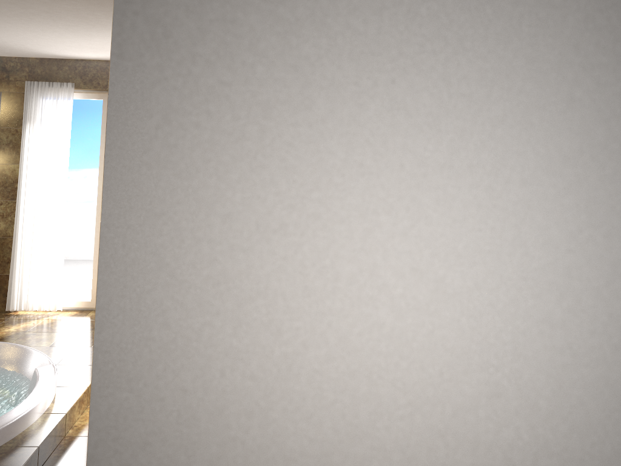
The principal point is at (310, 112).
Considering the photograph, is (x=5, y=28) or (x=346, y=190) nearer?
(x=346, y=190)

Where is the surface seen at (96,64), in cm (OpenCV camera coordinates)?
(-216, -49, 530)

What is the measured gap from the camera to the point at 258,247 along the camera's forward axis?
150cm

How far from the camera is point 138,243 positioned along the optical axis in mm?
1482

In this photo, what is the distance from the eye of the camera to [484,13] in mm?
1582

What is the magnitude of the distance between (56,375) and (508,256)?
301 centimetres

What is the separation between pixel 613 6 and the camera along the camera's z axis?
1604mm

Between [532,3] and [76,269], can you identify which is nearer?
[532,3]

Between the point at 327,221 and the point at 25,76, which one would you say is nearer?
the point at 327,221

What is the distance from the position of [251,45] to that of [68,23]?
2.74 meters

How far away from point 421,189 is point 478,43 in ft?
1.54

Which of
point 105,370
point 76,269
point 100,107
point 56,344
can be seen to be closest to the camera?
point 105,370

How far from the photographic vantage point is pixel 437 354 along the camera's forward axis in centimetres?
150

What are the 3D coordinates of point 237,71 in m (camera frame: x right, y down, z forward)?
(-0.21, -0.12, 1.53)

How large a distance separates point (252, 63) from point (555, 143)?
0.93m

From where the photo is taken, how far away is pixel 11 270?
5.06 m

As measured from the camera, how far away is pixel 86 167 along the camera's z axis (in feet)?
62.1

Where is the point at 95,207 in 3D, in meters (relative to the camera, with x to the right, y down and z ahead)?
(-3.16, 1.40, 7.70)

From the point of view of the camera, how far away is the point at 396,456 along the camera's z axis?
4.84ft

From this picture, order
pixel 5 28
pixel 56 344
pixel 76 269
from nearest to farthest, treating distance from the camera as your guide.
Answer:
pixel 5 28 < pixel 56 344 < pixel 76 269

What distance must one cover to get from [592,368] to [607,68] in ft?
2.90

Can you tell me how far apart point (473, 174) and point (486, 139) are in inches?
4.4

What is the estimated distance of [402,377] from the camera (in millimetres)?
1491
